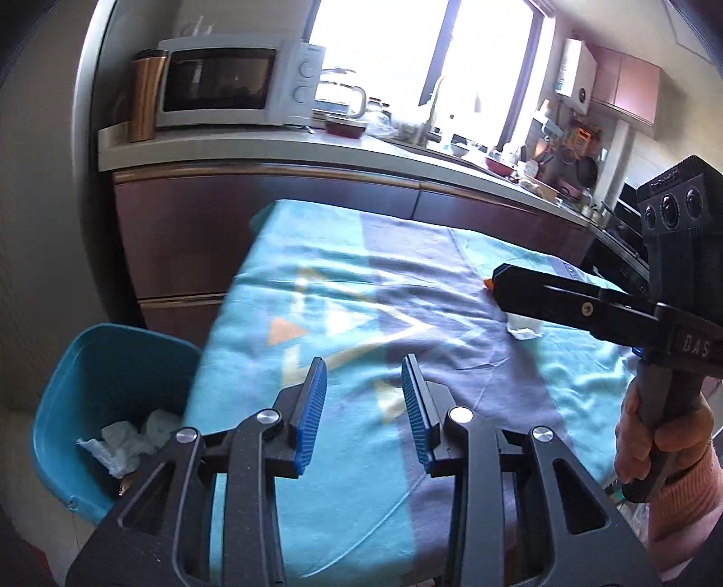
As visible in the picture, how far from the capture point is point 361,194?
61.9 centimetres

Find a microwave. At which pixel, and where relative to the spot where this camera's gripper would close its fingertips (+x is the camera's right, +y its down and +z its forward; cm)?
[226, 81], offset (-32.9, -54.2, 33.3)

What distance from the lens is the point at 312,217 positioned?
38.8 centimetres

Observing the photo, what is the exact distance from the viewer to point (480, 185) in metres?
0.742

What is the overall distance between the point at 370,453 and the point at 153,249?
0.597 metres

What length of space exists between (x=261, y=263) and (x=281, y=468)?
0.233 m

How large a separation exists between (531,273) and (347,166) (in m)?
0.554

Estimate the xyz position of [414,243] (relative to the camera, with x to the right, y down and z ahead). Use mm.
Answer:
(75, -72, 400)

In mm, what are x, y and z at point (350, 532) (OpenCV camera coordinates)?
(-7, 126, 106)

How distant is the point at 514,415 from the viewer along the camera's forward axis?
0.626 feet

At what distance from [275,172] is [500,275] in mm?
520

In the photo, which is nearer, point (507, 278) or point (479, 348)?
point (507, 278)

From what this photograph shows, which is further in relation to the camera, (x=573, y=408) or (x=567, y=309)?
(x=573, y=408)

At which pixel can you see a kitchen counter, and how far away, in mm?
(280, 147), 474 mm

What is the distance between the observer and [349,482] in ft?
0.429

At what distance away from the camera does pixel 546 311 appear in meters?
0.090

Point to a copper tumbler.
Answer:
(143, 95)

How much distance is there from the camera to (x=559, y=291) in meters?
0.086

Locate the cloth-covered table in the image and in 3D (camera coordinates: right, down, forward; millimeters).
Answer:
(362,289), at (-1, -3, 277)

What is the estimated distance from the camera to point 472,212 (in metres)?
0.800

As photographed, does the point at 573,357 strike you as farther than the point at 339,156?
No

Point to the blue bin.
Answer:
(104, 361)
